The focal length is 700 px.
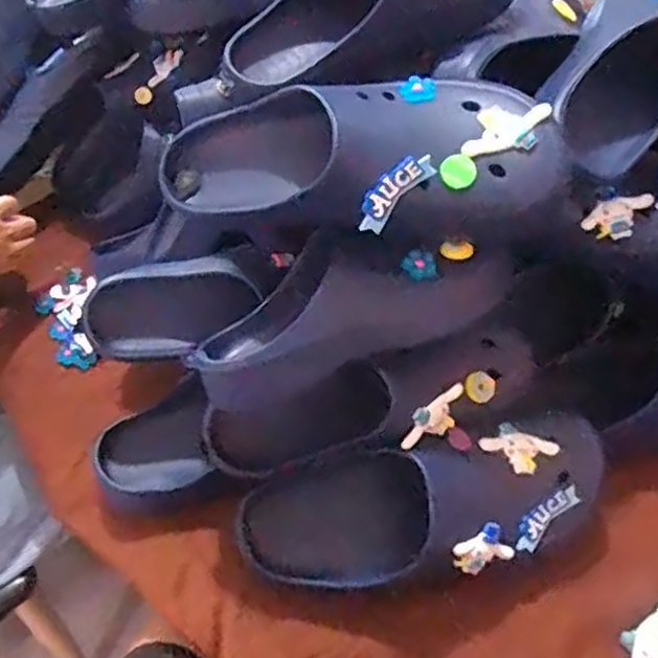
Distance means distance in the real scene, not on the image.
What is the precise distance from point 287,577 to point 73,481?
10.03 inches

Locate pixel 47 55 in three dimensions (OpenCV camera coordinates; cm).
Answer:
(-35.8, -34.7, 84.4)

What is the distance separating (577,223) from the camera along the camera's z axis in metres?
0.566

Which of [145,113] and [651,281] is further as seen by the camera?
[145,113]

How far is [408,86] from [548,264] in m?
0.186

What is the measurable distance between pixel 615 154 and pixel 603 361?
17.9 cm

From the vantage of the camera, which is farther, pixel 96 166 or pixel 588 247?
pixel 96 166

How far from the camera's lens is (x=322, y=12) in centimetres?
56.4

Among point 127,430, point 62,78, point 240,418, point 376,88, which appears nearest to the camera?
point 376,88

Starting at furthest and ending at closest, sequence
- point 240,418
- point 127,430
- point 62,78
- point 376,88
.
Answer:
point 62,78 > point 127,430 > point 240,418 > point 376,88

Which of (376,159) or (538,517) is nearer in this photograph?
(376,159)

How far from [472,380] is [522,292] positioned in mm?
81

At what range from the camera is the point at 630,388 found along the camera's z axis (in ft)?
2.082

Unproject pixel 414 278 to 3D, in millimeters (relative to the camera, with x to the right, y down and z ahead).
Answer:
(64, -38, 532)

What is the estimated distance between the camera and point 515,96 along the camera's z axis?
0.489 metres

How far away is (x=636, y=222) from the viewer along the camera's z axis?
22.71 inches

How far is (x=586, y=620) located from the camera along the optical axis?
60.7cm

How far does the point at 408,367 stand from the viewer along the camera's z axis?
543mm

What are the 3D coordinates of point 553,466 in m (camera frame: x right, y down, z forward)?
(0.179, 0.108, 0.593)

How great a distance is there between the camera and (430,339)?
1.784 feet

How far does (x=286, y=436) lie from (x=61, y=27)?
59.1 centimetres

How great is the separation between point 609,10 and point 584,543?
45.4 centimetres

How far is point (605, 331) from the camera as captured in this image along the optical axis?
0.616 metres
